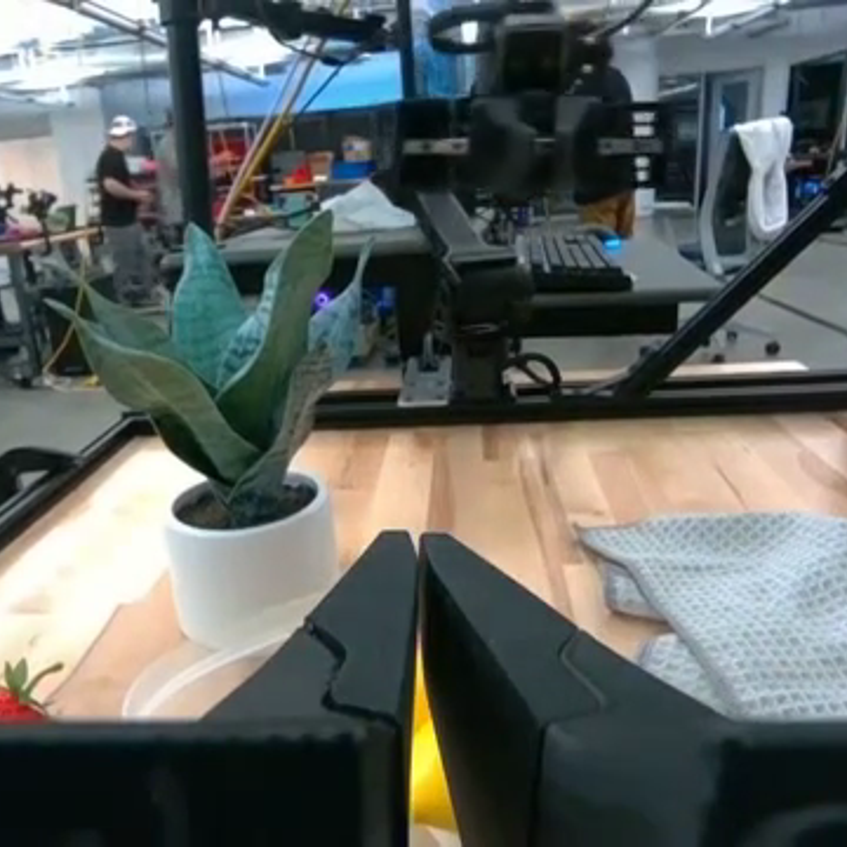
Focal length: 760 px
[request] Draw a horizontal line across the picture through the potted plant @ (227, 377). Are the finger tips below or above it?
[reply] Below.
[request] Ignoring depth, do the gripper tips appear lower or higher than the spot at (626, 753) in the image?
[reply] Higher.
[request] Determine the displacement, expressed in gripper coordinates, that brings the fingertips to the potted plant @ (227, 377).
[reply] Left 74 mm, then down 55 mm, then forward 292 mm.
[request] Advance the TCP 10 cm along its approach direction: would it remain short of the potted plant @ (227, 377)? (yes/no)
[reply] Yes.
